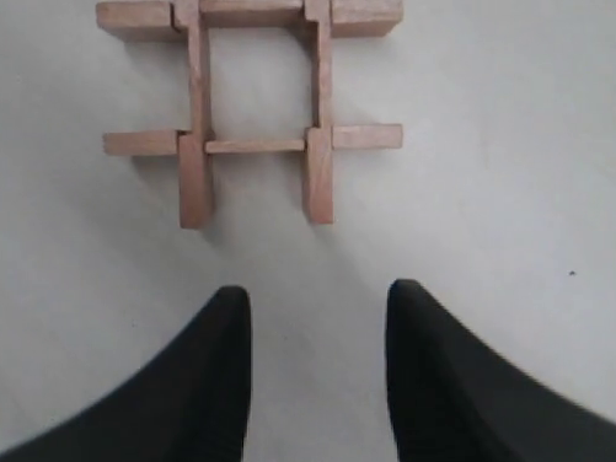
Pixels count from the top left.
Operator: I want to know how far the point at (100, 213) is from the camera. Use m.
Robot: roughly 0.174 m
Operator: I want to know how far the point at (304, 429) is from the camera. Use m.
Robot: roughly 0.189 m
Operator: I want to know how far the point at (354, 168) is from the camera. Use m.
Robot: roughly 0.177 m
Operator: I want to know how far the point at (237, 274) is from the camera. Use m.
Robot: roughly 0.180 m
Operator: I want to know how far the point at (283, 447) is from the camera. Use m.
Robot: roughly 0.190 m
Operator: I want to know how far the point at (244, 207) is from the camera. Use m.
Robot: roughly 0.177 m
